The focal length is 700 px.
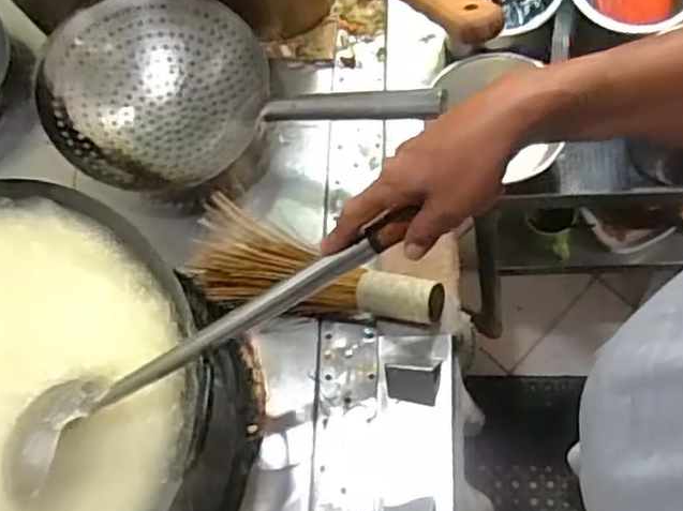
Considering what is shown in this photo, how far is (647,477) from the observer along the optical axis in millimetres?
365

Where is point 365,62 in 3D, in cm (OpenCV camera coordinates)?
(3.9, -25.8, 97.3)

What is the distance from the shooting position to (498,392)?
144.5 centimetres

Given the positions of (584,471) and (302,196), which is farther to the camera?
(302,196)

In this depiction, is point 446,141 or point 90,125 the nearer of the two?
point 446,141

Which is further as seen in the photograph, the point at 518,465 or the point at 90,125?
the point at 518,465

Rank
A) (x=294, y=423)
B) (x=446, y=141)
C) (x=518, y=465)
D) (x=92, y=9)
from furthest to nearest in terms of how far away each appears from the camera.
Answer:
(x=518, y=465)
(x=92, y=9)
(x=294, y=423)
(x=446, y=141)

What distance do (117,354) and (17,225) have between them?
0.162m

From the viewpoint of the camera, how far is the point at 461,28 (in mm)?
479

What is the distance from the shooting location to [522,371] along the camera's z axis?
4.743 ft

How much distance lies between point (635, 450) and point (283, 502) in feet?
1.571

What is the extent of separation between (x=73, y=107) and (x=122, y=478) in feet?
1.498

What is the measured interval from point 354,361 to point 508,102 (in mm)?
448

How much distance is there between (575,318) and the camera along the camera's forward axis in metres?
1.425

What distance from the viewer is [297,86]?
3.183ft

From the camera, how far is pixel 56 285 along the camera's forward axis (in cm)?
71.7

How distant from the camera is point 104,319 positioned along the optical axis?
2.295 ft

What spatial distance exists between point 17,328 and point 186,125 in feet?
1.114

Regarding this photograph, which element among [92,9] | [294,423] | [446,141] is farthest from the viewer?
[92,9]

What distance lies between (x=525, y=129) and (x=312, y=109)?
42.9 centimetres

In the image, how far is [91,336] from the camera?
69.5 cm

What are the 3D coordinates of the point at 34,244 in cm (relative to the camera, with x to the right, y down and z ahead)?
(-27.9, -0.7, 73.1)

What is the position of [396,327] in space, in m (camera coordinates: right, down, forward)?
(0.064, 0.081, 0.777)
